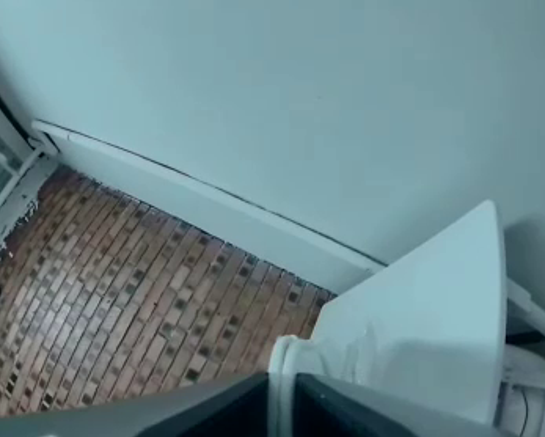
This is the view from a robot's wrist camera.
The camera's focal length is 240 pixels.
Operator: Looking at this photo, what's the depth of the spot at pixel (217,102), in mm? Answer in JSON.
Robot: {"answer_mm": 477}
Operator: Is the spot at pixel (248,219) at a shallower depth than the spot at pixel (445,165)? Answer in JSON.
Robot: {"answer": false}
Operator: From this vantage point, how far off is the spot at pixel (292,249), in mm? Answer in JSON.
Robot: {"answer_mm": 849}
